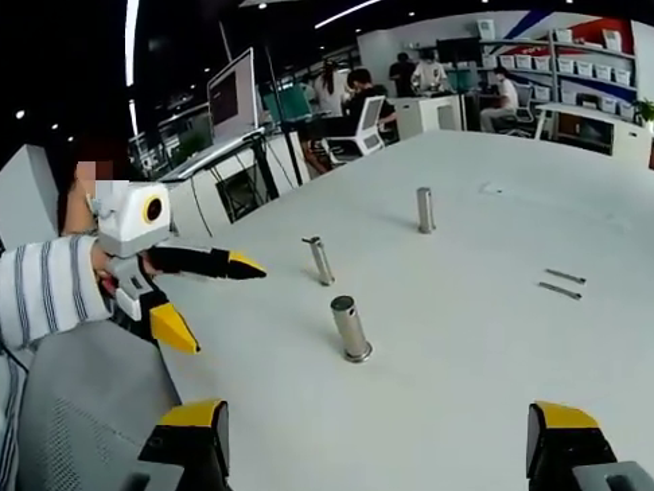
Between the spot at pixel (357, 136) and the spot at pixel (415, 314), the one lying at greater depth is the spot at pixel (357, 136).
The depth gap between the spot at pixel (489, 342) and the farther spot at pixel (493, 51) is 130 inches.
Comparing the spot at pixel (521, 412) with the spot at pixel (244, 110), the nearer to the camera is the spot at pixel (521, 412).
The z-distance from the camera to the spot at pixel (471, 125) is 143 inches.
